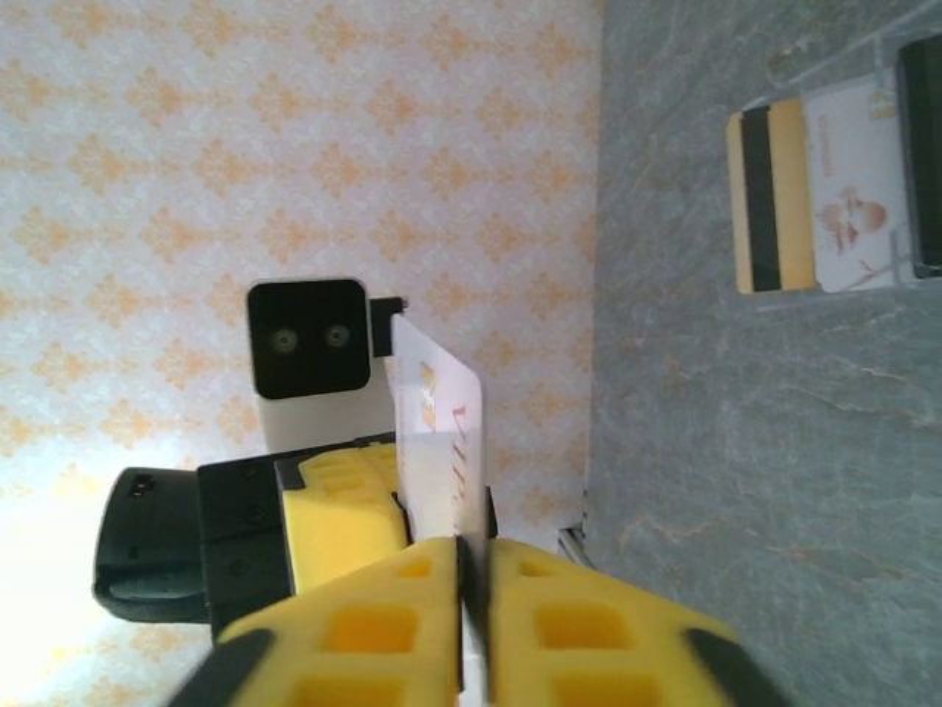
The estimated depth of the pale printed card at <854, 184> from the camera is 23.7 centimeters.
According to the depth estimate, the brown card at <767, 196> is 26.8 centimeters from the camera.
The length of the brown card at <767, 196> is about 8.6 centimeters.
